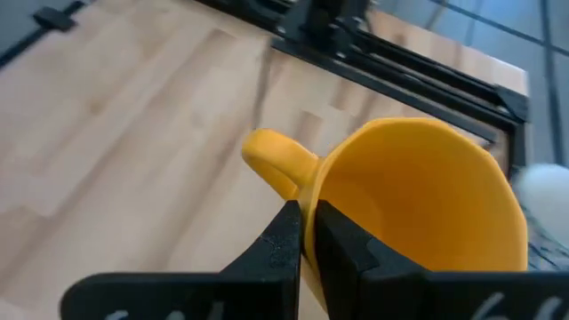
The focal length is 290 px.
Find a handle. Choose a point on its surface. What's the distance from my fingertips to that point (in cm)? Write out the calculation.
Where the fingertips would meet: at (309, 210), depth: about 10.9 cm
Handle: at (271, 160), depth: about 12.1 cm
Ahead = object depth - fingertip depth = 12.1 - 10.9 = 1.2 cm
Right of the fingertips: about -1.5 cm
Down from the fingertips: about -1.9 cm
Straight-line distance = sqrt(ahead^2 + right^2 + down^2) = sqrt(1.2^2 + (-1.5)^2 + (-1.9)^2) = 2.7 cm
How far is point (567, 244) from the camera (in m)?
0.19
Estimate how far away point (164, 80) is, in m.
0.43
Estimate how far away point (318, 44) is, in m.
0.49
